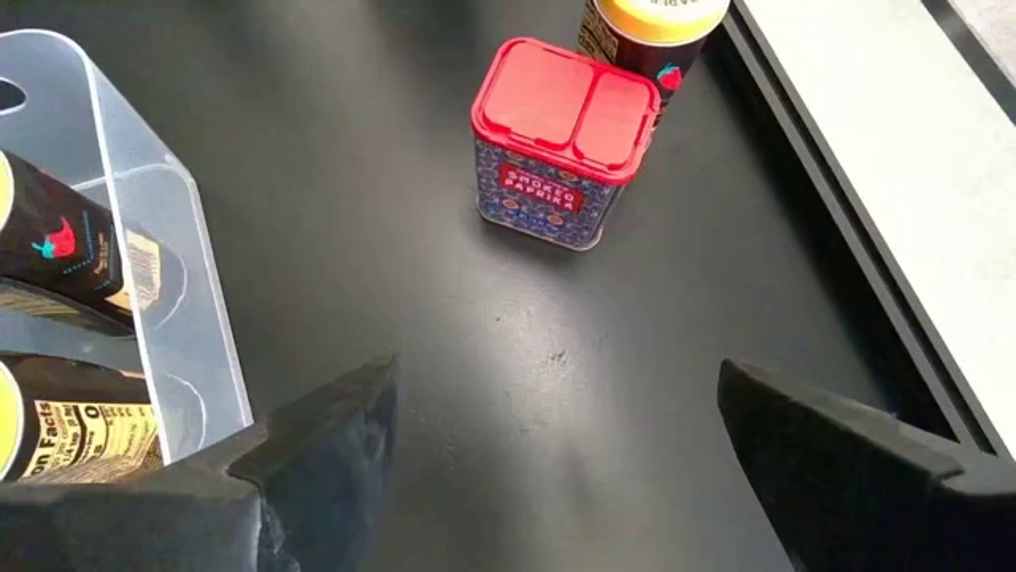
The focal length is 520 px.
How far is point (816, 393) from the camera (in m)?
0.086
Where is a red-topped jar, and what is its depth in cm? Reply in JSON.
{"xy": [565, 110], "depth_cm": 19.2}
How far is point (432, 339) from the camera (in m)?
0.251
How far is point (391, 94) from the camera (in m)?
0.284
